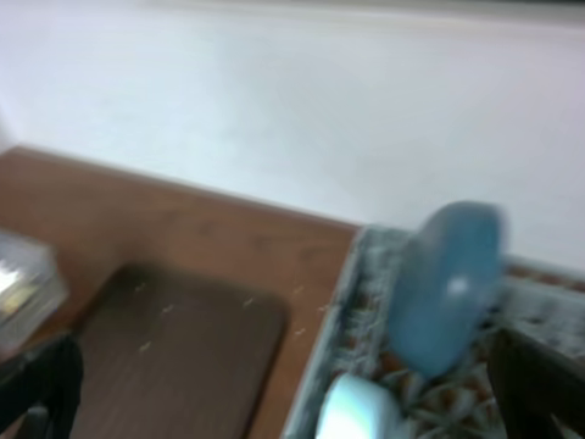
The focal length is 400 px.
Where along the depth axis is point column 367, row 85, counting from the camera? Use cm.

Roughly 56.0 centimetres.

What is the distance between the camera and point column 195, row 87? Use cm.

Roughly 66.8 centimetres.

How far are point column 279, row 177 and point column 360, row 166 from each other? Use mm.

Roughly 154 millimetres.

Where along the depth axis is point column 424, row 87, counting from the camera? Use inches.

Roughly 21.0 inches.

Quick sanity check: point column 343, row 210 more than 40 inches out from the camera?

No.

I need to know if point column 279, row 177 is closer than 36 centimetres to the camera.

No.

